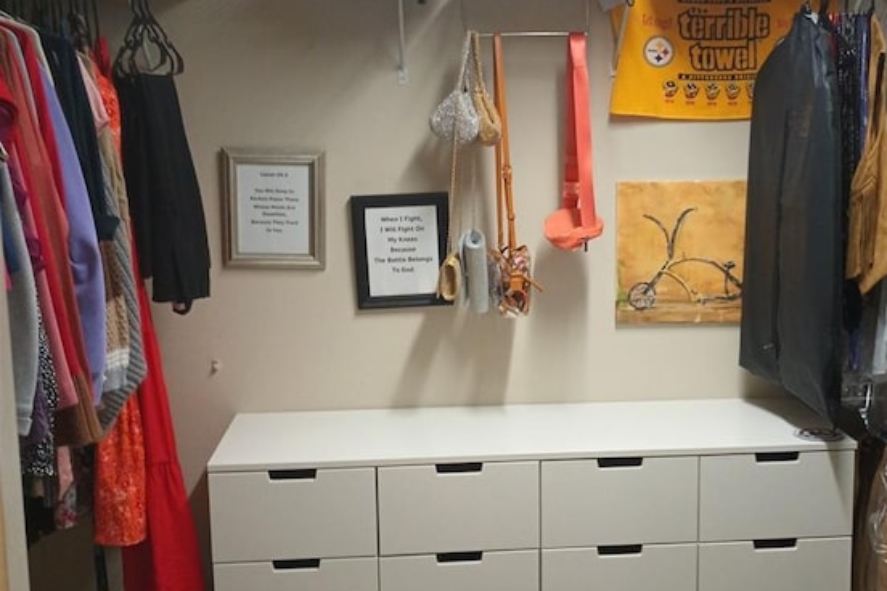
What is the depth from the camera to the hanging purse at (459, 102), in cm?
246.9
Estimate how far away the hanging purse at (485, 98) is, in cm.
250.0
